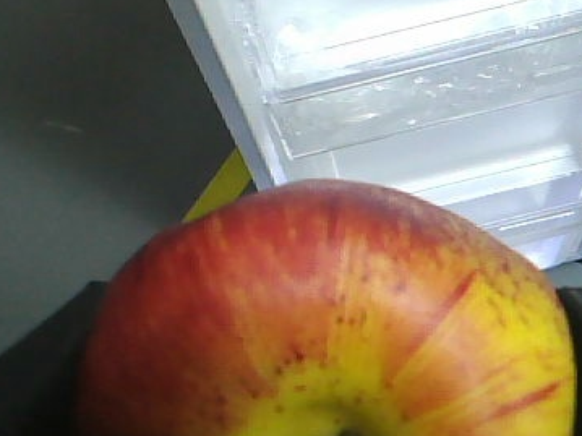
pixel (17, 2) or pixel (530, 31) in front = pixel (530, 31)
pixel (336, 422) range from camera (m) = 0.091
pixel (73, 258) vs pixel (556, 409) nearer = pixel (556, 409)
